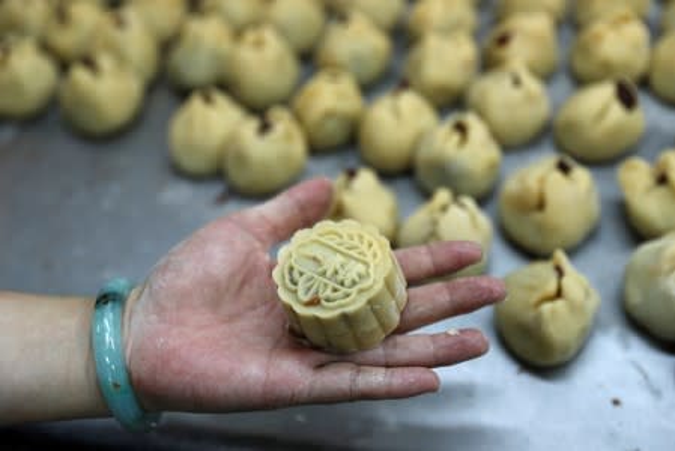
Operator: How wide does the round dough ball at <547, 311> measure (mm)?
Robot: Maybe 56 millimeters.
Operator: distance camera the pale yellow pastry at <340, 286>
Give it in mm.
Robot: About 482 millimeters from the camera.
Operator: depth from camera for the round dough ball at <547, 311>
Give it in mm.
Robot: Maybe 541 millimeters.
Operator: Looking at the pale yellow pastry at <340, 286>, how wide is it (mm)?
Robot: Approximately 57 millimeters.
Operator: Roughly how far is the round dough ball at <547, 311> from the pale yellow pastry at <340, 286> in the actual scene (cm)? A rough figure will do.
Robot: Looks like 12 centimeters.
